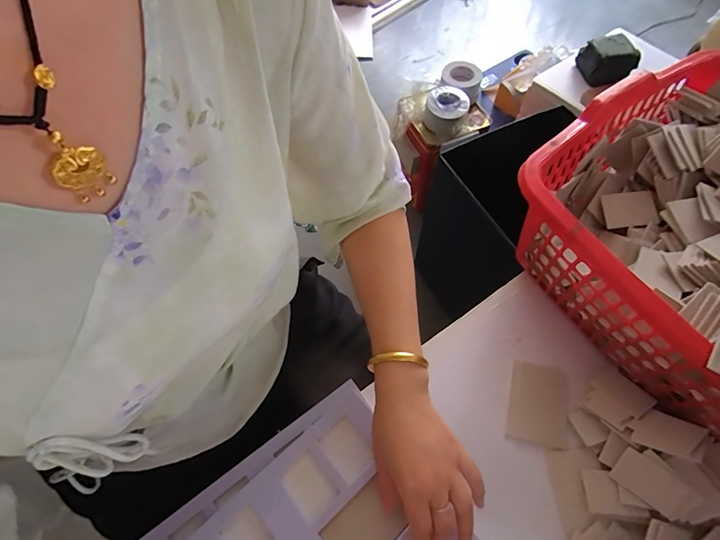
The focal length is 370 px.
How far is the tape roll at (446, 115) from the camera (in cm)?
118.2
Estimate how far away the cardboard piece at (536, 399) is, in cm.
43.2
